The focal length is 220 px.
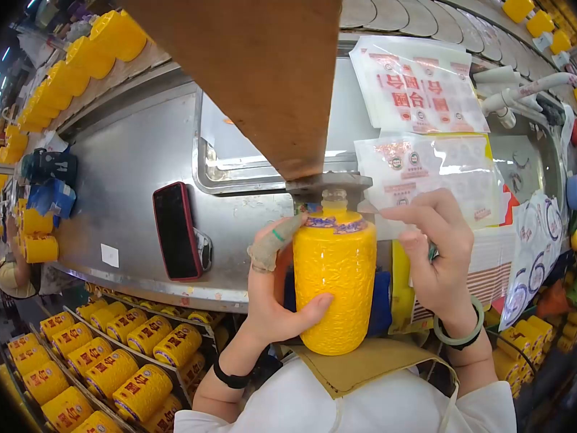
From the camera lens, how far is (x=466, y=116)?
285 mm

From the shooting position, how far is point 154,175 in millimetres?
381

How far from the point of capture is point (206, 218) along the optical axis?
36.2cm

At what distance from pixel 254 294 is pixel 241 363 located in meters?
0.135

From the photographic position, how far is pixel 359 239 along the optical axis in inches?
7.66

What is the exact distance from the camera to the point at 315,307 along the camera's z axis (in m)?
0.196

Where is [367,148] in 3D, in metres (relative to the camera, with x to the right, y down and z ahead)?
(0.118, -0.101, 0.307)

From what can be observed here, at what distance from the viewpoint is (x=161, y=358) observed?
41.5cm

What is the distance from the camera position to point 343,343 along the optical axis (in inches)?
8.49

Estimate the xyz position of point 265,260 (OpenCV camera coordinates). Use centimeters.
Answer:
(-2.2, 4.2, 20.6)

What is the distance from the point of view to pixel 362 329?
22.2 cm

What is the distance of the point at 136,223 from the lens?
388 mm

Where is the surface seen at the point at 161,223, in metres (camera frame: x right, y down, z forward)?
(-0.231, 0.015, 0.357)

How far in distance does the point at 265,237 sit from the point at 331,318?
4.23 inches

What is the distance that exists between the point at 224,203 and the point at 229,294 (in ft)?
0.508
